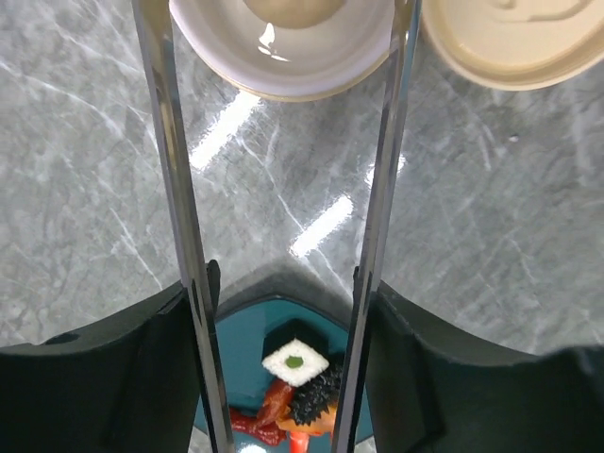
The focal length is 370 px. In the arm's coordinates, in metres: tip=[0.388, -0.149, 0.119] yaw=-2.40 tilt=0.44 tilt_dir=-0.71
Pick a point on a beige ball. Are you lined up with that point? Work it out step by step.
Beige ball: pixel (303, 16)
Going straight down, the gripper lands at: (303, 185)
Offset right in the image ≈ 0.001 m
Offset up in the image ≈ 0.097 m
Image right, in the arm's axes = (cos(yaw), sin(yaw)) = (cos(-2.40), sin(-2.40)) = (-0.737, -0.675)
Image up, in the arm's axes = (-sin(yaw), cos(yaw)) = (0.675, -0.737)
Move = offset right × image right + offset up × image up = 0.001 × (-0.737, -0.675) + 0.097 × (0.675, -0.737) = (0.065, -0.072) m
Target = tip + move = (0.388, -0.149) + (0.065, -0.072) = (0.453, -0.221) m
Length of the move = √(0.065² + (-0.072)²) = 0.097 m
Lined up (within 0.02 m)? 0.097 ≥ 0.02, so no
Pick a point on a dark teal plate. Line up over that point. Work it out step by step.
Dark teal plate: pixel (242, 329)
Going straight down, the gripper lands at: (303, 185)
Offset right in the image ≈ -0.046 m
Offset up in the image ≈ -0.115 m
Image right, in the arm's axes = (cos(yaw), sin(yaw)) = (cos(-2.40), sin(-2.40)) = (-0.737, -0.675)
Image up, in the arm's axes = (-sin(yaw), cos(yaw)) = (0.675, -0.737)
Move = offset right × image right + offset up × image up = -0.046 × (-0.737, -0.675) + (-0.115) × (0.675, -0.737) = (-0.044, 0.116) m
Target = tip + move = (0.388, -0.149) + (-0.044, 0.116) = (0.344, -0.033) m
Length of the move = √((-0.044)² + 0.116²) = 0.124 m
Already lined up (within 0.02 m)? 0.124 ≥ 0.02, so no
